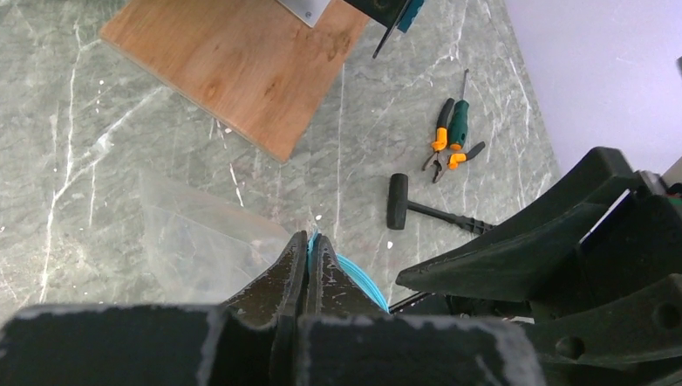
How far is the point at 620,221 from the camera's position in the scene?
162 mm

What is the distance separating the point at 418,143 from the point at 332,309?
0.493 m

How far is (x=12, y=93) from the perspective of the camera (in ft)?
1.054

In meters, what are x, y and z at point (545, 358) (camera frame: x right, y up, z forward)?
(0.079, -0.064, 0.145)

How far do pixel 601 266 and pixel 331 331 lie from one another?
18.0 cm

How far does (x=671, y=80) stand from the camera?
56.6 cm

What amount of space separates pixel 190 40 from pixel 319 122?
0.171 m

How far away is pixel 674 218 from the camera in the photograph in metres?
0.137

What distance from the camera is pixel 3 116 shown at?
12.40 inches

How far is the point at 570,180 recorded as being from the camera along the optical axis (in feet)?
0.557

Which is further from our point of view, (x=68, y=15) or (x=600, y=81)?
(x=600, y=81)

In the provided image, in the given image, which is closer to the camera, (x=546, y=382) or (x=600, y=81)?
(x=546, y=382)

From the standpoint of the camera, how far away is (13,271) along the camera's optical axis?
299 mm

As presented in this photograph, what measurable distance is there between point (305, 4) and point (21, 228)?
1.278ft

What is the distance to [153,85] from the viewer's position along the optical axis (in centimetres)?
38.1

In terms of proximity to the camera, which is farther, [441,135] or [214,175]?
[441,135]

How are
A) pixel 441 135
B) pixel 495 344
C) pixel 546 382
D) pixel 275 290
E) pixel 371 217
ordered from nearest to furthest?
pixel 495 344, pixel 275 290, pixel 546 382, pixel 371 217, pixel 441 135

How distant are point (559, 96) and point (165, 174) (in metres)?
0.680

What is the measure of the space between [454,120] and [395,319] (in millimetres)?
575

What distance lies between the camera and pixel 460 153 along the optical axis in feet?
1.880

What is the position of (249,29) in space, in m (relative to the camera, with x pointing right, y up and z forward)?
(-0.106, 0.189, 0.434)

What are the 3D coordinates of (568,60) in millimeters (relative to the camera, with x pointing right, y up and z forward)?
(400, 233, 672)

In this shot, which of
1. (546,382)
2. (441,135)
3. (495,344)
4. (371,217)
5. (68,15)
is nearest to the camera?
(495,344)
